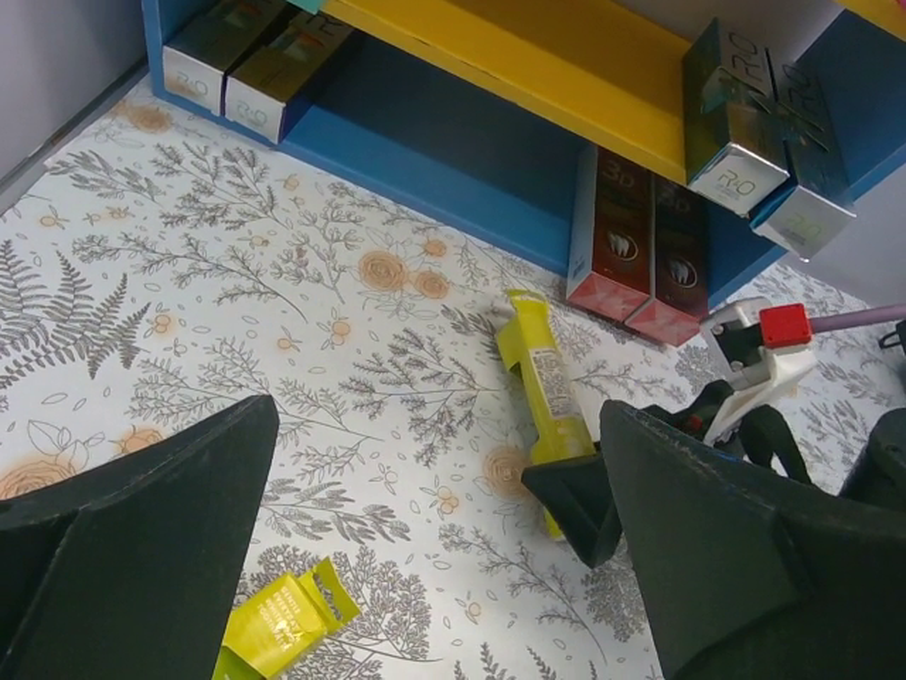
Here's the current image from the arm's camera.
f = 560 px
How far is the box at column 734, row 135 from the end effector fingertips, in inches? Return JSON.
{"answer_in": 12.5}
